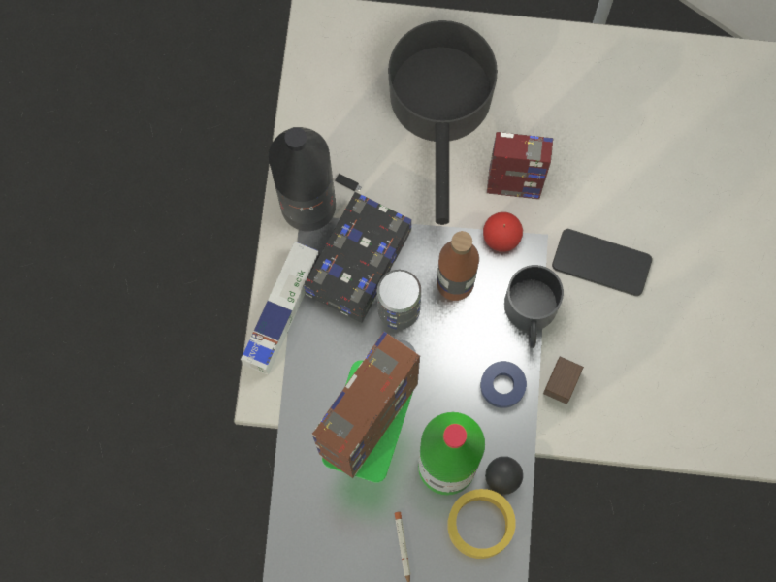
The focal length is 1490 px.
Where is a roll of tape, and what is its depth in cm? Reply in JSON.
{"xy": [500, 504], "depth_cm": 219.5}
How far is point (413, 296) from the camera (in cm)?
219.2
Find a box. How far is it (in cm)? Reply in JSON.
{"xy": [358, 256], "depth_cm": 226.9}
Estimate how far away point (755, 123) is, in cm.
238.5
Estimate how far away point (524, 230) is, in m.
2.34
